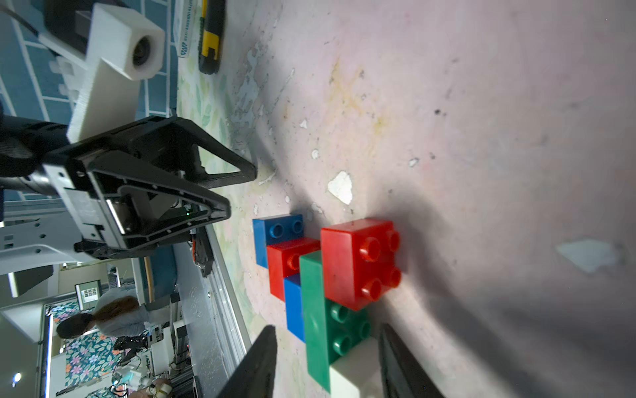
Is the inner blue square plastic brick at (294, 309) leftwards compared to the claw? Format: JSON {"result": true}
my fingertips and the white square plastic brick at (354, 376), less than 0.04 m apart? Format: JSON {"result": true}
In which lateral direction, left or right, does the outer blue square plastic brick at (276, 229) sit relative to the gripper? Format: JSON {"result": "left"}
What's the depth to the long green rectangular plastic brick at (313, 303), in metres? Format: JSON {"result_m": 0.111}
